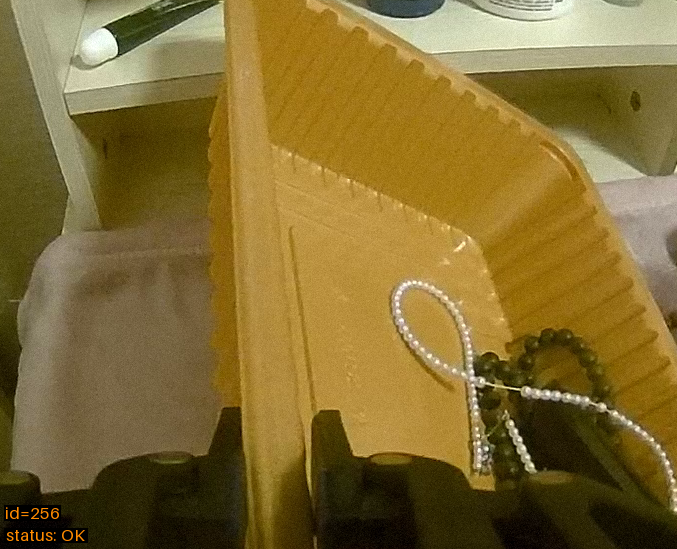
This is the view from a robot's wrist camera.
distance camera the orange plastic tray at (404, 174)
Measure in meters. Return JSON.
{"estimate_m": 0.350}

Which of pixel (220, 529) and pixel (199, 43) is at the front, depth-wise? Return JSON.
{"estimate": "pixel (220, 529)"}

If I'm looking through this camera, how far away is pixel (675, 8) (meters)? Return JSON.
{"estimate_m": 0.372}

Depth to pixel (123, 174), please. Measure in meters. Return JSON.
{"estimate_m": 0.407}

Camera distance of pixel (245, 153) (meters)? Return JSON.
{"estimate_m": 0.185}

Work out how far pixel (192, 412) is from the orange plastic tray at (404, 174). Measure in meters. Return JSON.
{"estimate_m": 0.148}

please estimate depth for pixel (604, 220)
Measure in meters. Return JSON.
{"estimate_m": 0.339}

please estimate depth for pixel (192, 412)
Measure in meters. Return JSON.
{"estimate_m": 0.315}

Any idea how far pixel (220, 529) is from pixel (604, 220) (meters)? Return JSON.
{"estimate_m": 0.288}

